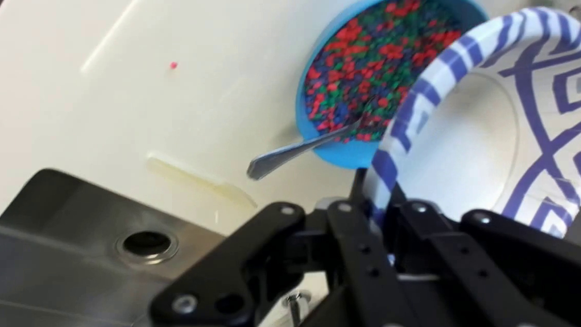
I'm wondering how far the spoon at (285, 157) is from the point at (220, 87). Use m. Don't guess: give "unknown" if it isn't shown. 0.094 m
Can you tell me which is farther away, the point at (132, 300) or the point at (392, 142)? the point at (132, 300)
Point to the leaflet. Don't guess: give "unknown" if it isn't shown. unknown
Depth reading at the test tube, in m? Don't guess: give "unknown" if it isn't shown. unknown
